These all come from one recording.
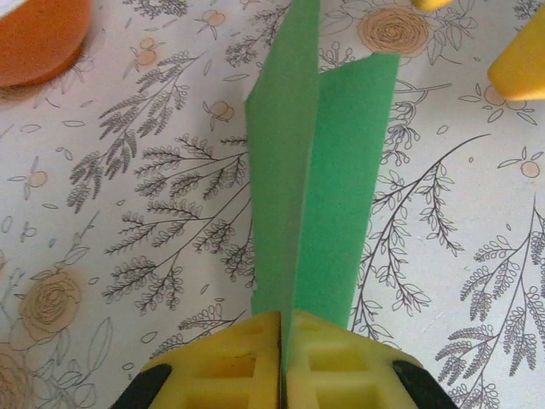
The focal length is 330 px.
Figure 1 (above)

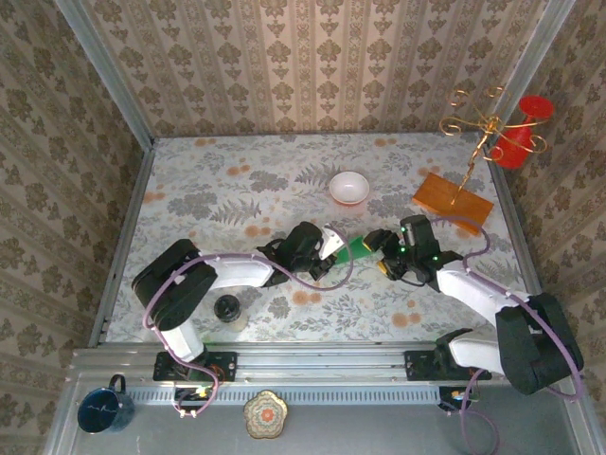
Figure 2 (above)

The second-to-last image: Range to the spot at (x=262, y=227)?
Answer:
13.9 cm, roughly.
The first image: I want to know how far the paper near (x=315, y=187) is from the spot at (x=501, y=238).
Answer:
Roughly 8.2 cm.
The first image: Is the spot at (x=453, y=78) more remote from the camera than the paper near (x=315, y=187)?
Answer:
yes
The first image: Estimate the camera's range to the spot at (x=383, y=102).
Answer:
Close to 16.8 cm.
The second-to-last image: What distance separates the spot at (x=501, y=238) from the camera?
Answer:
14.0 cm from the camera.
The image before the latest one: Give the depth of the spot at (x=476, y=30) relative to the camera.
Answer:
Approximately 18.2 cm.
